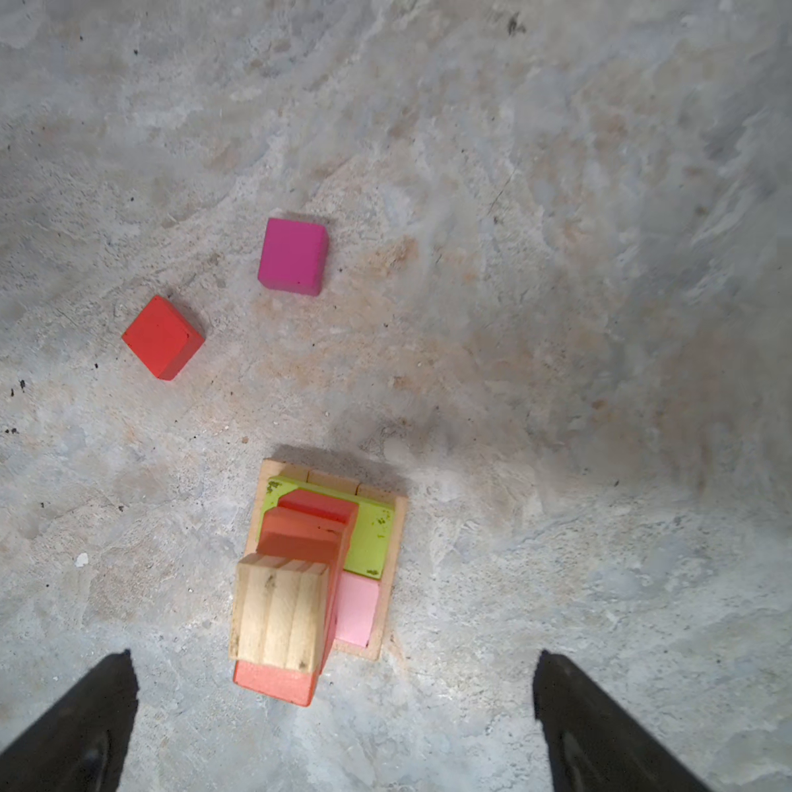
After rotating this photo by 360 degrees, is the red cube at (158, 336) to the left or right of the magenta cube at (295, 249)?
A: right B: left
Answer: B
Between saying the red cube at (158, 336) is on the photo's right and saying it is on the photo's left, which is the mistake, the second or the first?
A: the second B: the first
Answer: B
